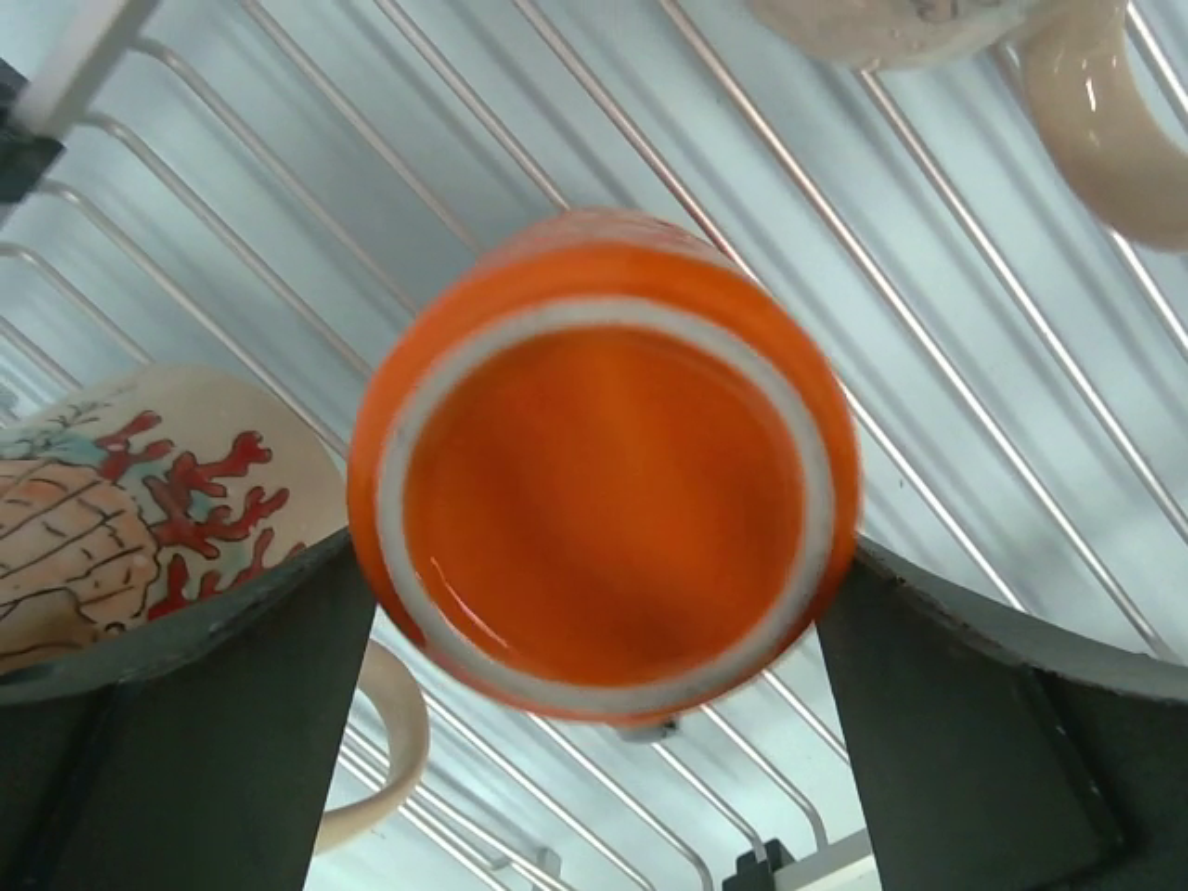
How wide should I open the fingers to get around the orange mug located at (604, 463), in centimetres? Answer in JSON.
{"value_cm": 8}

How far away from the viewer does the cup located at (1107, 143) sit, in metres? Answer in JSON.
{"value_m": 0.13}

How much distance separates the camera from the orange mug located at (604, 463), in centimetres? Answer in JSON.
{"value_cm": 11}

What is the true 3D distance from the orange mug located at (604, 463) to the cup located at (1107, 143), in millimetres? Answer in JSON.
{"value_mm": 109}

